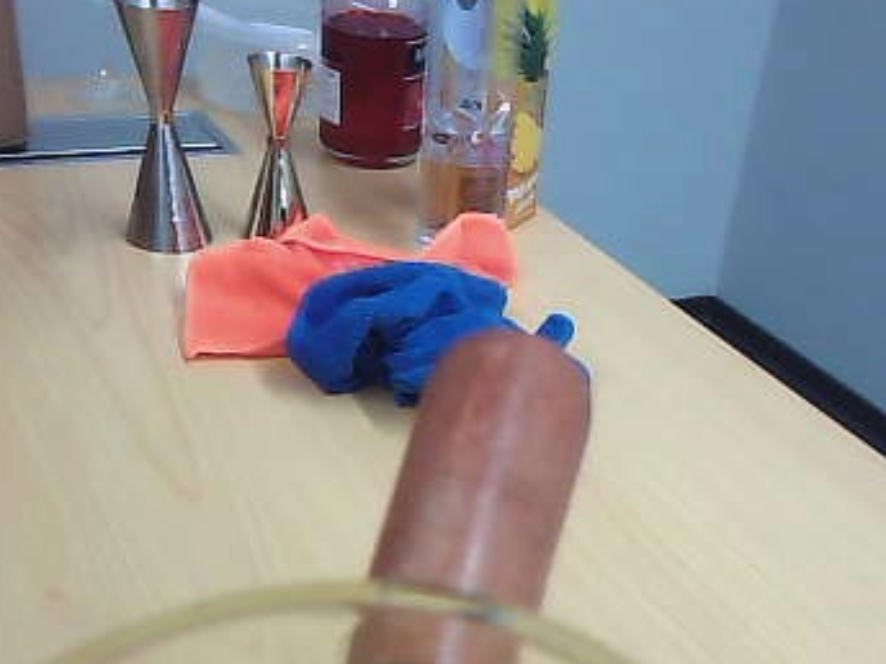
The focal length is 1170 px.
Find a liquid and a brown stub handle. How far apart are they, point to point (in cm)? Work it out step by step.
Liquid: pixel (369, 45), depth ≈ 96.5 cm
Brown stub handle: pixel (485, 482), depth ≈ 10.5 cm
Offset in the image plane ≈ 37.0 cm
Depth offset = 96.5 − 10.5 = 86.0 cm
Straight-line distance = √(offset in the image plane² + depth offset²) = √(37.0² + 86.0²) = 93.6 cm
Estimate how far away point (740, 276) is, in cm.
256.5
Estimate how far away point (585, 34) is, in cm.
215.2
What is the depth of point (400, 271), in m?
0.678
